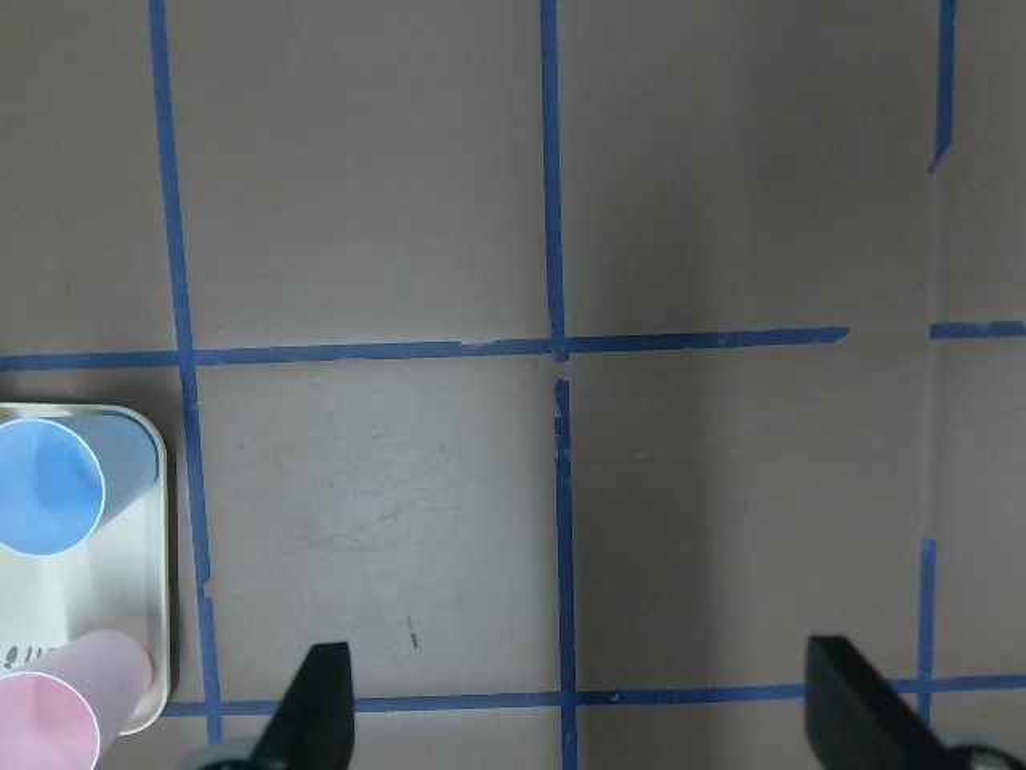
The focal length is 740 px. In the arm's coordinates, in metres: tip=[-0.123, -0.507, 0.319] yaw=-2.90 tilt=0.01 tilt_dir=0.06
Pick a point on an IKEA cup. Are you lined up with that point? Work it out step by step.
IKEA cup: at (72, 472)
Where the gripper would land: (539, 424)
Error right in the picture ≈ -0.298 m
Error up in the picture ≈ -0.025 m
Picture right, in the arm's axes = (cos(yaw), sin(yaw)) = (cos(-2.90), sin(-2.90)) = (-0.971, -0.239)
Picture up, in the arm's axes = (-sin(yaw), cos(yaw)) = (0.239, -0.971)
Move = error right × picture right + error up × picture up = -0.298 × (-0.971, -0.239) + (-0.025) × (0.239, -0.971) = (0.283, 0.095) m
Goal = tip + move = (-0.123, -0.507) + (0.283, 0.095) = (0.160, -0.412) m
Length of the move = √(0.283² + 0.095²) = 0.299 m
Lined up (within 0.02 m)? 0.299 ≥ 0.02, so no
